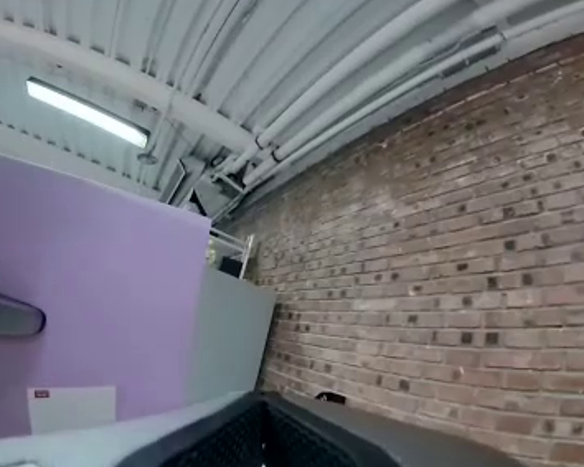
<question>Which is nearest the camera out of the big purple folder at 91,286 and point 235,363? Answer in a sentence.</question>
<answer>I'd say the big purple folder at 91,286.</answer>
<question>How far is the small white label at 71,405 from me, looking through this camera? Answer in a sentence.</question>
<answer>The small white label at 71,405 sits about 14.4 cm away.</answer>
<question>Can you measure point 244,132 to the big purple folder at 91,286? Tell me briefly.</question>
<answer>Approximately 216.7 cm.</answer>
